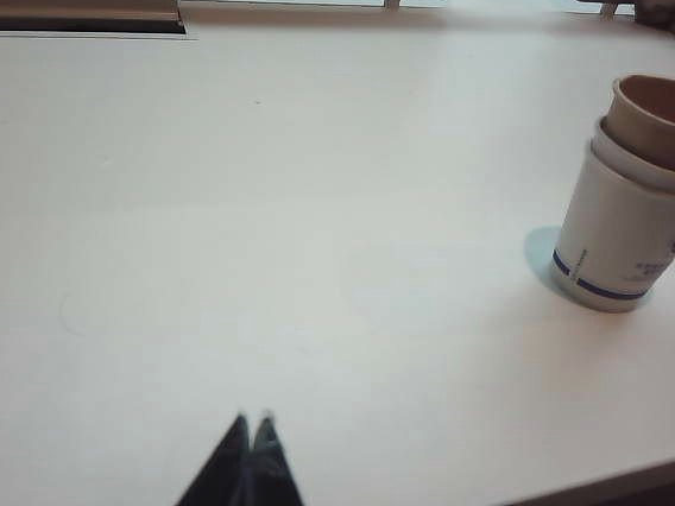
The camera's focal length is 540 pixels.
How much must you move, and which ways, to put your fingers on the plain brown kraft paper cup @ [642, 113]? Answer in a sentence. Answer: Getting the fingertips onto the plain brown kraft paper cup @ [642, 113] requires moving 0.166 m right, 0.001 m up and 0.184 m forward.
